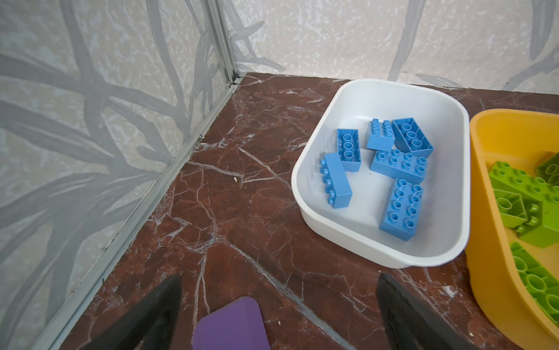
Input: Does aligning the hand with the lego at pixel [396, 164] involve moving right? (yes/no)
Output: yes
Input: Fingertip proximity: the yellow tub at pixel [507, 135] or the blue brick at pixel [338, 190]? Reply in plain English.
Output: Looking at the yellow tub and the blue brick at pixel [338, 190], the one closer to the robot's fingers is the blue brick.
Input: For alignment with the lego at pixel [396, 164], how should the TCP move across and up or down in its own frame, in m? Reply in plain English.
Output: The sideways and vertical offset from the gripper's axis to the lego at pixel [396, 164] is 0.163m right and 0.021m down.
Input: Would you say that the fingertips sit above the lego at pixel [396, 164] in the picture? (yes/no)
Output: No.
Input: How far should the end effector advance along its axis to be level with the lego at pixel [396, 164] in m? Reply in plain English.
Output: Measured along the approach axis, the fingertips are short of the lego at pixel [396, 164] by 0.179m.
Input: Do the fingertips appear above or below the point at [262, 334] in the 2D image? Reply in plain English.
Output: In the 2D image, the fingertips are above the point at [262, 334].
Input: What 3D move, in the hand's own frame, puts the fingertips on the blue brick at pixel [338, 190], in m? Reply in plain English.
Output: Using the gripper's own axes, the move from the fingertips to the blue brick at pixel [338, 190] is 0.075m right, 0.035m down and 0.141m forward.
